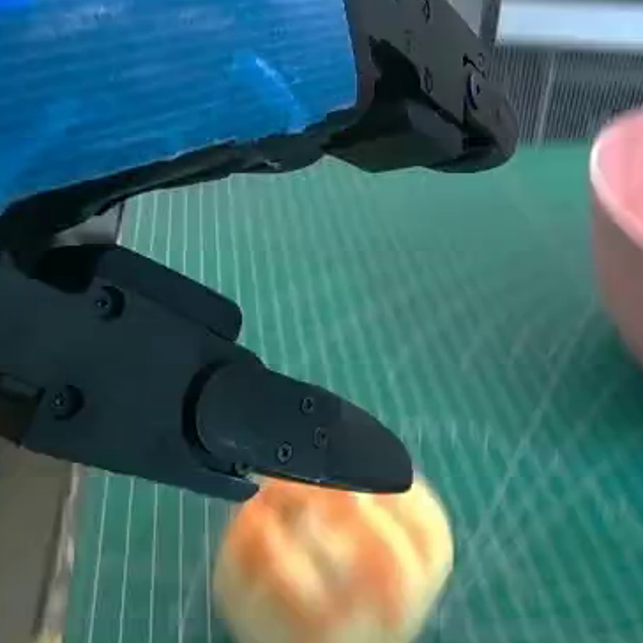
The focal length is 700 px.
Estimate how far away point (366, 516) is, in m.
0.202
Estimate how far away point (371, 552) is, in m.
0.197
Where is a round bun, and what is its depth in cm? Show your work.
Position in the image: (331, 576)
Endpoints: (214, 594), (442, 586)
Size in the image = sqrt((442 - 214)^2 + (594 - 586)^2) = 228 px
Physical size ≈ 6.8 cm
Depth = focal length * physical size / size in the image = 700 * 6.8 / 228 = 20.9 cm
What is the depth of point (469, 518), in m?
0.263
